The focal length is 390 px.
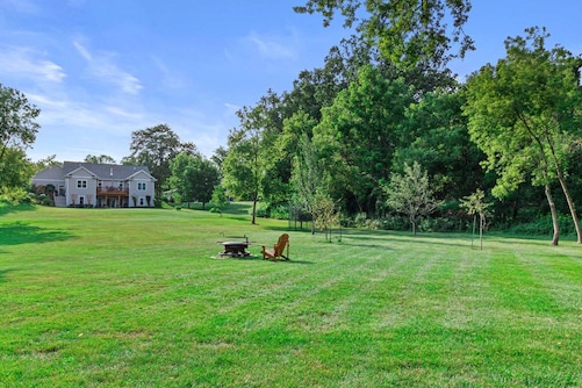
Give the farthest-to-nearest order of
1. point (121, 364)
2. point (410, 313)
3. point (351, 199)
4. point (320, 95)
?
point (320, 95) → point (351, 199) → point (410, 313) → point (121, 364)

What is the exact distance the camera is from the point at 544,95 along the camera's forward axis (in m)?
19.8

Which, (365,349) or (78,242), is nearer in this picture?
(365,349)

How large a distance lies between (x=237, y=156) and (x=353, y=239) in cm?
1974

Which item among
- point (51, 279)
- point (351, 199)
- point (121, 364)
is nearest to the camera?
point (121, 364)

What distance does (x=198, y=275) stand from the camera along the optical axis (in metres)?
9.05

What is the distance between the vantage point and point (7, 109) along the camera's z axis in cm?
3100

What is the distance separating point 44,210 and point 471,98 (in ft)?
153

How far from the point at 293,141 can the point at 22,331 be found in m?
36.9

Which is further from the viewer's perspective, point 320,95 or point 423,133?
point 320,95

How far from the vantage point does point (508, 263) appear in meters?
12.4

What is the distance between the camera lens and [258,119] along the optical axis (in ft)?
123

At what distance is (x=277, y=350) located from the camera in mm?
4575

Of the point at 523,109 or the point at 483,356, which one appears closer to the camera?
the point at 483,356

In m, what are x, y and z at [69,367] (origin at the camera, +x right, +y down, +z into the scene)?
(-2.31, 1.81, 4.06)

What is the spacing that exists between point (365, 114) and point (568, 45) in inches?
723

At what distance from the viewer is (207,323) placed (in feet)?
18.0

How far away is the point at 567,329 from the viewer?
540 cm

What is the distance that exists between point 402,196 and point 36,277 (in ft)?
81.3

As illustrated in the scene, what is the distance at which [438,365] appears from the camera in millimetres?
4171

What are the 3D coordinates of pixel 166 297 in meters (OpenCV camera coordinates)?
(-2.21, 1.85, 6.93)

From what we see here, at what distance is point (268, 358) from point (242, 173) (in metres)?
33.0

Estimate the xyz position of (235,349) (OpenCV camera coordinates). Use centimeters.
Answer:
(-66, 184, 458)
